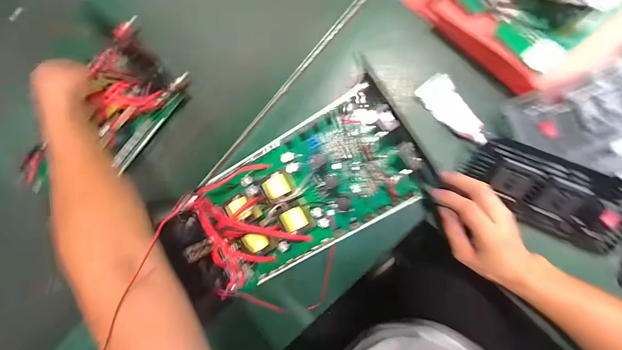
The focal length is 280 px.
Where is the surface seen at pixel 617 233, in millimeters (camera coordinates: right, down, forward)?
(359, 69, 325)

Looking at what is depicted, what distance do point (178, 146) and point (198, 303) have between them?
27.2 cm

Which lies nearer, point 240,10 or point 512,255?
point 512,255

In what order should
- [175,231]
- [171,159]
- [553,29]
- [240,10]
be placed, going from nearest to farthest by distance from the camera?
[553,29]
[175,231]
[171,159]
[240,10]

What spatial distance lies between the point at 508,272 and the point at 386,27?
36.7 cm

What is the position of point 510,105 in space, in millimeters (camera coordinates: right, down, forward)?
(246, -86, 342)

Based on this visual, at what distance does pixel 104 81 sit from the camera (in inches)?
18.72

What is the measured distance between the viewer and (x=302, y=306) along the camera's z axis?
44.0 cm

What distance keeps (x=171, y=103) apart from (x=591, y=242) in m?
0.633

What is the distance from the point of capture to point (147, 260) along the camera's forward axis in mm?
292

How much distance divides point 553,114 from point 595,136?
0.167 ft

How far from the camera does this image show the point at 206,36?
70.6cm

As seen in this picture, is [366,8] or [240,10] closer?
[366,8]

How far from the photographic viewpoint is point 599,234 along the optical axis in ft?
1.089

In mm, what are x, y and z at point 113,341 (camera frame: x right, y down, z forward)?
(-179, 151, 252)

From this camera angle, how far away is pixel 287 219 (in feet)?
1.307

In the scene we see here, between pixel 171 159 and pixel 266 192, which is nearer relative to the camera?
pixel 266 192

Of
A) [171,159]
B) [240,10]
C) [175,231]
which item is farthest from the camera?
[240,10]

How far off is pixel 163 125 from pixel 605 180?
2.060ft

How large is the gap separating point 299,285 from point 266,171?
0.621 feet

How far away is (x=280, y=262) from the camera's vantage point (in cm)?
43.6

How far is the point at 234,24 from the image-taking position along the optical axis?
0.725 m

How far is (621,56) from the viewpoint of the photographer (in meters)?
0.307
